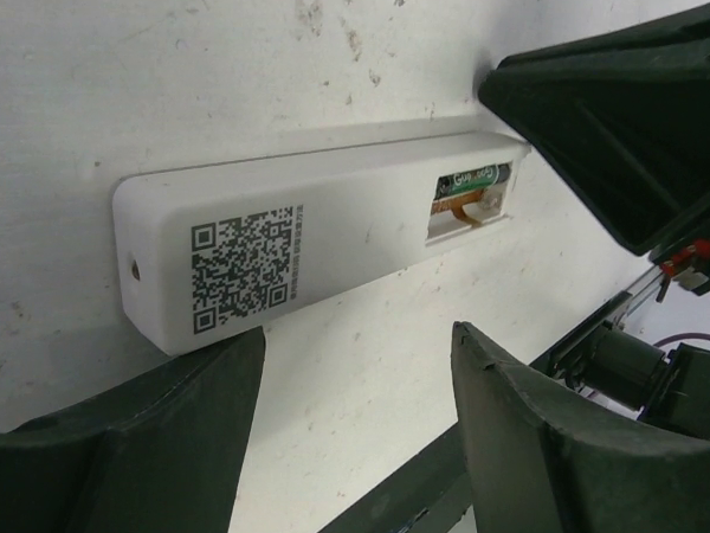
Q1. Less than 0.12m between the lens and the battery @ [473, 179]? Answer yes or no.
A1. No

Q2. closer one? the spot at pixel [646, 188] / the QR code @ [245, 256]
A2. QR code @ [245, 256]

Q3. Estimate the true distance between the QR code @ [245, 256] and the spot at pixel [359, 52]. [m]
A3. 0.068

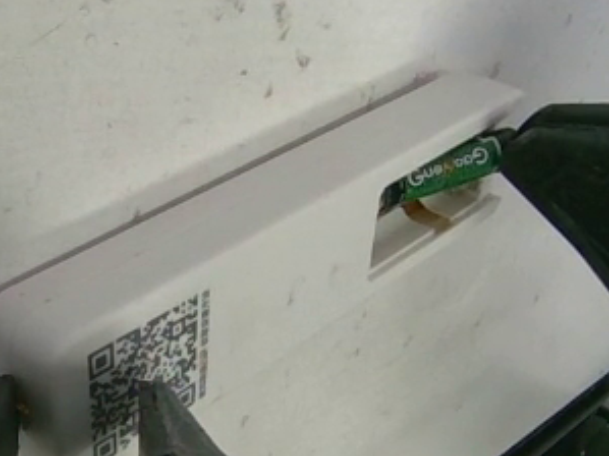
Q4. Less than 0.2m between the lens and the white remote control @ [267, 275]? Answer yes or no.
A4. Yes

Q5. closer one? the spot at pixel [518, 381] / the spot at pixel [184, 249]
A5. spot at pixel [184, 249]

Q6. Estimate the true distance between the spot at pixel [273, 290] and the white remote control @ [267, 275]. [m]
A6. 0.005

